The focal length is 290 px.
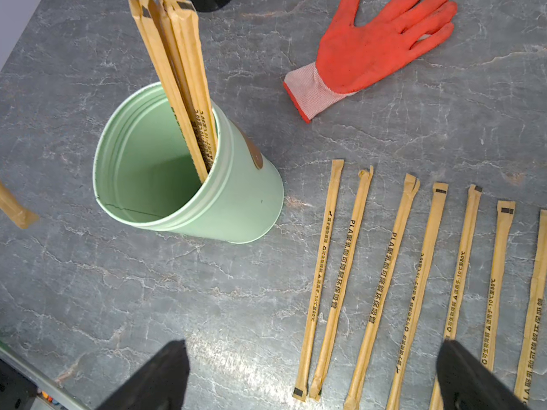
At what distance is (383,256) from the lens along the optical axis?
0.303 m

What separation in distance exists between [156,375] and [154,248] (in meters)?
0.325

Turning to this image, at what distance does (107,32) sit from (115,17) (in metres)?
0.028

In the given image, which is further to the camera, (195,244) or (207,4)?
(207,4)

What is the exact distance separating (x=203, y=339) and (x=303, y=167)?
0.218 meters

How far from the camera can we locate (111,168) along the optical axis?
24.5 cm

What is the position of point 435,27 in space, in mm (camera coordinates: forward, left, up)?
(321, -194, 198)

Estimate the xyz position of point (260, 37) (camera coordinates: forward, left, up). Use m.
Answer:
(0.405, 0.016, 0.218)

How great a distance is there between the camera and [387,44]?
1.092ft

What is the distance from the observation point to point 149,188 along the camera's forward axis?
27.9 cm

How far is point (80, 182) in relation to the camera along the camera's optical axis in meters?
0.450

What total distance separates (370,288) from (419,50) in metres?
0.259

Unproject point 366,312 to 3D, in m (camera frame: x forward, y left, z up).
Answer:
(0.299, -0.099, -0.104)

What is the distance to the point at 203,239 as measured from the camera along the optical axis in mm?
372

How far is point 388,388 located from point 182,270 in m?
0.258

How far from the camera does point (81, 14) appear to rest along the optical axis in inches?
20.63

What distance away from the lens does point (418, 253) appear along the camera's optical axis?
0.293m

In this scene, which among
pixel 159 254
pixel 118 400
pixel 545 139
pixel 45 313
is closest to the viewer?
pixel 118 400

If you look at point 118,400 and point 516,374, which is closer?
point 118,400

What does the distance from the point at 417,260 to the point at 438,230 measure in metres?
0.037

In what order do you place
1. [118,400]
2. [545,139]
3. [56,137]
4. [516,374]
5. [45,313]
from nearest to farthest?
[118,400] < [516,374] < [545,139] < [45,313] < [56,137]

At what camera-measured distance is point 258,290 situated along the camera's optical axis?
340mm

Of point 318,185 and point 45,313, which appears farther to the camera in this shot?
point 45,313
